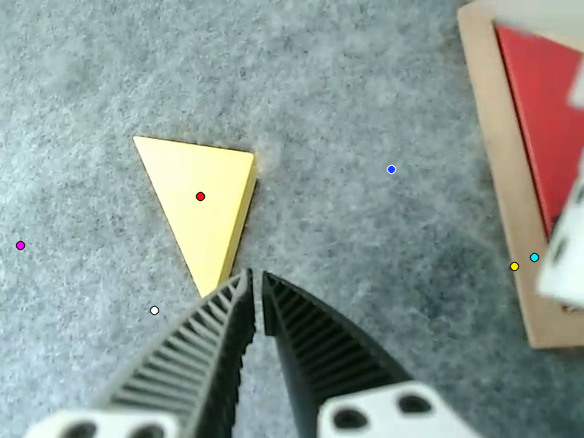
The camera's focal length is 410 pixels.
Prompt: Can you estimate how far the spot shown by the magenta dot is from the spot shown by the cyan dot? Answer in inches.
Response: Approximately 9.6 inches.

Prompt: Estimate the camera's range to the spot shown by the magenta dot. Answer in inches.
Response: Approximately 8.9 inches.

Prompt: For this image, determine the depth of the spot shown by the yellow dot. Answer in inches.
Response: It's about 5.1 inches away.

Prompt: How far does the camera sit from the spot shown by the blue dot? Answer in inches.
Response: Somewhere near 6.1 inches.

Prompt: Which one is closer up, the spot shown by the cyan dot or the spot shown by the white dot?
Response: The spot shown by the cyan dot, by the look of it.

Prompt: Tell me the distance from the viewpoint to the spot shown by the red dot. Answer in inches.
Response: It's 7.0 inches away.

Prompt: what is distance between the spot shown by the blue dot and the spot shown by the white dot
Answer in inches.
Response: approx 4.6 inches

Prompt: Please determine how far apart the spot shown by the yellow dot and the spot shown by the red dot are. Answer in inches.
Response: Close to 4.8 inches.

